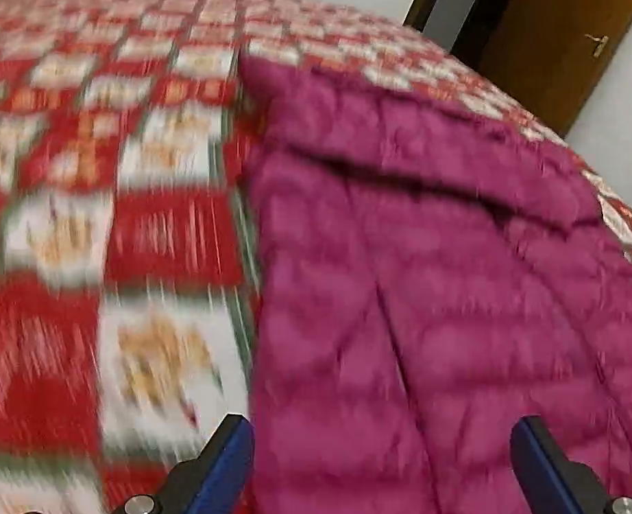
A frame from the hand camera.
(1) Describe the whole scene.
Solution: A magenta quilted item, partly folded over, lies on a large surface covered with a red and white checked cloth that has green borders. A brown door with a metal handle and a pale wall are in the background. The tips of a gripper show at the bottom, and the picture is somewhat blurry.
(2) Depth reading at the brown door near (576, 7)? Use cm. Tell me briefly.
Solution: It's roughly 187.0 cm from the lens.
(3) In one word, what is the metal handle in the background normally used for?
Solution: Opening
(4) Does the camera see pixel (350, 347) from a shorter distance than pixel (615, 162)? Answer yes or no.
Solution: yes
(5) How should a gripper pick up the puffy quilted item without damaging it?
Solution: Pinch a thick fold of the fabric gently and lift slowly so it doesn't snag or tear.
